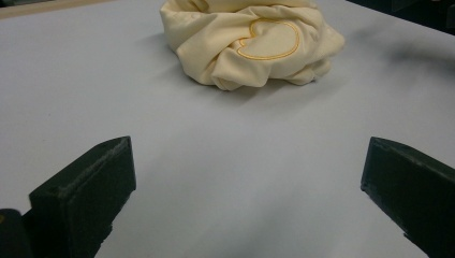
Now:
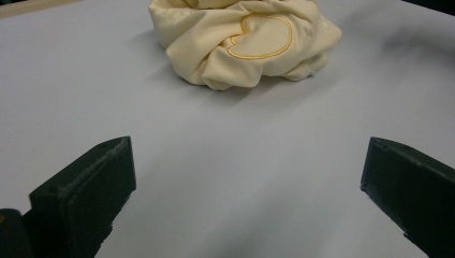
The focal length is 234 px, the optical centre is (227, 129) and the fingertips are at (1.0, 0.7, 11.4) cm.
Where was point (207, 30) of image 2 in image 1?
[218, 31]
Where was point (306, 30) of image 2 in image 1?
[312, 35]
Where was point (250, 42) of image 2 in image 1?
[259, 44]
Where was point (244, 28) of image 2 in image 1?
[252, 32]
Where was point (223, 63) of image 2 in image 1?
[233, 63]
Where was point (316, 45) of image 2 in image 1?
[320, 50]
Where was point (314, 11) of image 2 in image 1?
[319, 18]
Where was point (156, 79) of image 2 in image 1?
[163, 78]
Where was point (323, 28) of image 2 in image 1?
[327, 35]
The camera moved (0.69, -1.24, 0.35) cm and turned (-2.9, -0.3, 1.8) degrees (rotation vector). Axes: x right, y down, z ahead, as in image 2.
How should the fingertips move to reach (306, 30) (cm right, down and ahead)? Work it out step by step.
Same point in image 1: (312, 35)
Lens distortion: small
With the camera's turn undone = (312, 35) rotated by (2.9, 0.3, -1.8) degrees = (312, 18)
Parallax in y = 18 - 30 = -12 px
Pixels from centre = 18 - 129 = -111 px
Depth = (focal length * move down - pixels from centre * move ahead) / parallax = (234 * (-1.24) - (-111) * 0.35) / (-12) = (-290.16 - (-38.85)) / (-12) = -251.31 / (-12) = 20.9 cm
Right of the camera = (x - centre x) * depth / focal length = (306 - 227) * 20.9 / 234 = 7.1 cm
Down from the camera = (y - centre y) * depth / focal length = (30 - 129) * 20.9 / 234 = -8.8 cm
From the fingertips = (right, down, depth) - fingertips = (7.1, -8.8, 20.9) - (1.0, 0.7, 11.4) = (6.1, -9.5, 9.5) cm
Between the fingers? no
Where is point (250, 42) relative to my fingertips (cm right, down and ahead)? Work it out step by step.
Same point in image 1: (259, 44)
Lens distortion: small
With the camera's turn undone = (259, 44) rotated by (2.9, 0.3, -1.8) degrees = (258, 29)
Parallax in y = 29 - 42 = -13 px
Pixels from centre = 29 - 129 = -100 px
Depth = (focal length * move down - pixels from centre * move ahead) / parallax = (234 * (-1.24) - (-100) * 0.35) / (-13) = (-290.16 - (-35)) / (-13) = -255.16 / (-13) = 19.6 cm
Right of the camera = (x - centre x) * depth / focal length = (250 - 227) * 19.6 / 234 = 1.9 cm
Down from the camera = (y - centre y) * depth / focal length = (42 - 129) * 19.6 / 234 = -7.3 cm
From the fingertips = (right, down, depth) - fingertips = (1.9, -7.3, 19.6) - (1.0, 0.7, 11.4) = (0.9, -8.0, 8.2) cm
Between the fingers? no
